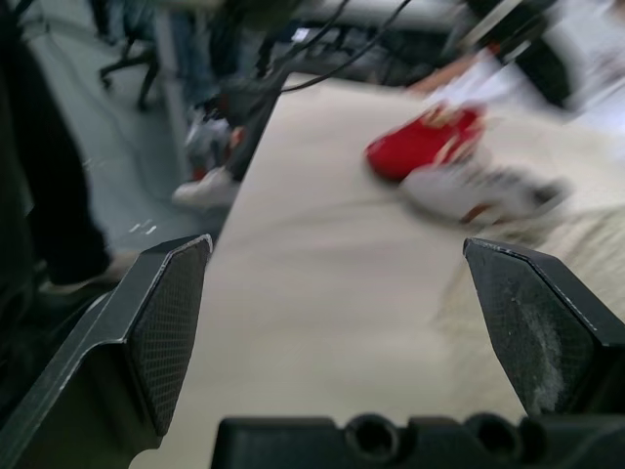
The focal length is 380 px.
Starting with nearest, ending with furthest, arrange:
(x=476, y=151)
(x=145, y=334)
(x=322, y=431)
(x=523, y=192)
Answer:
(x=322, y=431), (x=145, y=334), (x=523, y=192), (x=476, y=151)

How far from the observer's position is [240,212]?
38.5 cm

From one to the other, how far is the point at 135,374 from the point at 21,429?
0.050 feet

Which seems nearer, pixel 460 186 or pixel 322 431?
pixel 322 431

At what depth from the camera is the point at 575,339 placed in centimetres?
6.3

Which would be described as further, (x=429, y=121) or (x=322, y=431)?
(x=429, y=121)

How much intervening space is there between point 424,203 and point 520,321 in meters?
0.32

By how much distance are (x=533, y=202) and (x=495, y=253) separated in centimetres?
30.7

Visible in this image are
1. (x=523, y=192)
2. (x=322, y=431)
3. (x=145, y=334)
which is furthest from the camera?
(x=523, y=192)

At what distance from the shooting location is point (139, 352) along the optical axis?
62 mm

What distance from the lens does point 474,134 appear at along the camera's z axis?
47.2 cm

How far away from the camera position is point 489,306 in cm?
9.0

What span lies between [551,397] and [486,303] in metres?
0.03

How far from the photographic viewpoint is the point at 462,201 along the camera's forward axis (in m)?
0.36

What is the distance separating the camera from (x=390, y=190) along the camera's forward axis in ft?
1.41

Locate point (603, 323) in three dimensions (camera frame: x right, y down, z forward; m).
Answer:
(0.048, 0.014, 0.062)

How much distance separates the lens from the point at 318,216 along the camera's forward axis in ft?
1.28

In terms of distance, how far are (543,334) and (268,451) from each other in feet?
0.18

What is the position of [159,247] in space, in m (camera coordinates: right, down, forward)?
(-0.032, 0.002, 0.081)

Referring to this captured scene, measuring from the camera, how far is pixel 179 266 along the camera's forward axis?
0.08 meters

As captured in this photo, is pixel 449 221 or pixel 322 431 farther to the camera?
pixel 449 221

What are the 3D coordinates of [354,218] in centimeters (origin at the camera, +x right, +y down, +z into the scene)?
(4.4, -1.9, 39.0)
